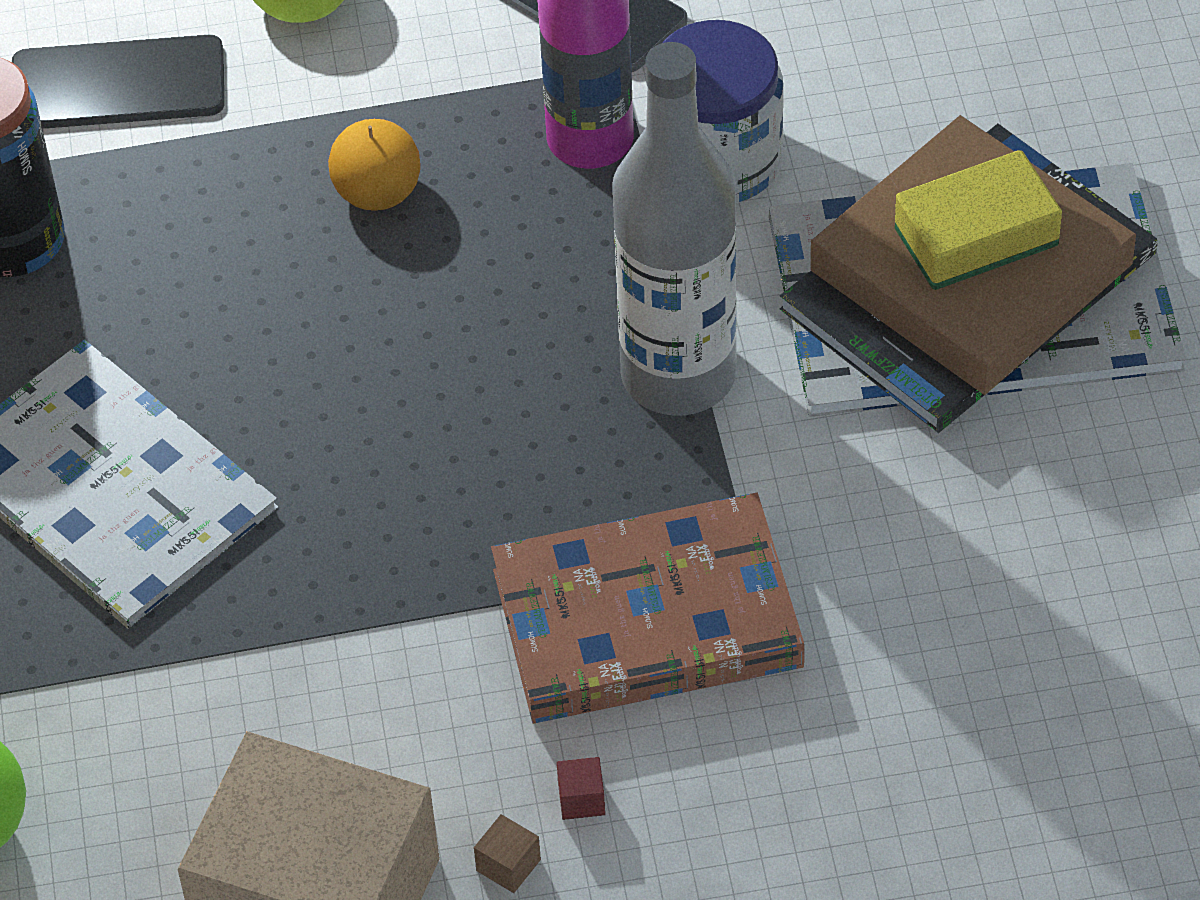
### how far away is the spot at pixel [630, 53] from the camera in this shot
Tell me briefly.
Roughly 8.5 feet.

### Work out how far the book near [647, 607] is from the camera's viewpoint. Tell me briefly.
Around 7.9 feet.

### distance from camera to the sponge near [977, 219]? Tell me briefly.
Depth: 8.2 feet.

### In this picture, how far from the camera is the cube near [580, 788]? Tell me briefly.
Roughly 7.6 feet.

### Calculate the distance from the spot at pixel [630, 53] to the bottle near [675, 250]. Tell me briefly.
Straight line: 0.8 feet.

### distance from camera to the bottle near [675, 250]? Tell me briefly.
The camera is 7.8 feet from the bottle near [675, 250].

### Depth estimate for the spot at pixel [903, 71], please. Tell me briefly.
8.8 feet, roughly.

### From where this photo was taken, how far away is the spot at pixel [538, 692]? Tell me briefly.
It's about 7.8 feet away.

